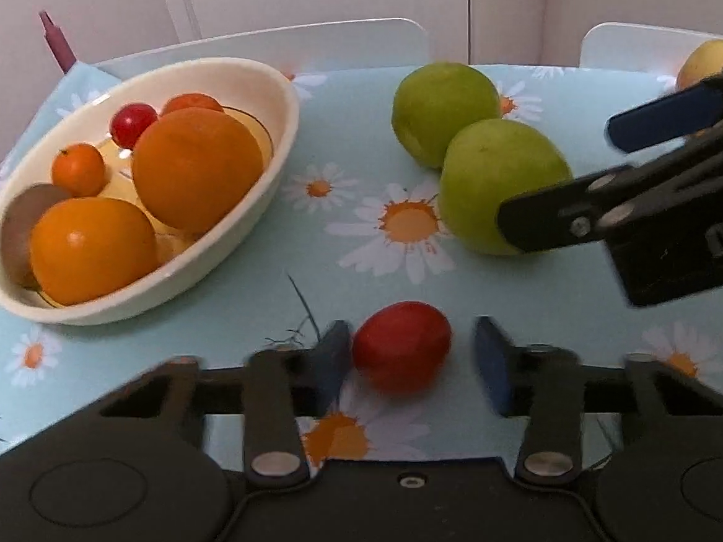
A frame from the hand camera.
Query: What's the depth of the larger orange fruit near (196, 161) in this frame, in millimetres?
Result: roughly 174 millimetres
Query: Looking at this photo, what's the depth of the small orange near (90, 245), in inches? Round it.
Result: roughly 6 inches
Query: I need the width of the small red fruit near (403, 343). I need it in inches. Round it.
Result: roughly 1 inch
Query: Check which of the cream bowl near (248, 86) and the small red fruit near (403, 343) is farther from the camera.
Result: the cream bowl
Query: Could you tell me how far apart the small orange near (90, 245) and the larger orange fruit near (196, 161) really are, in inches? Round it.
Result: roughly 2 inches
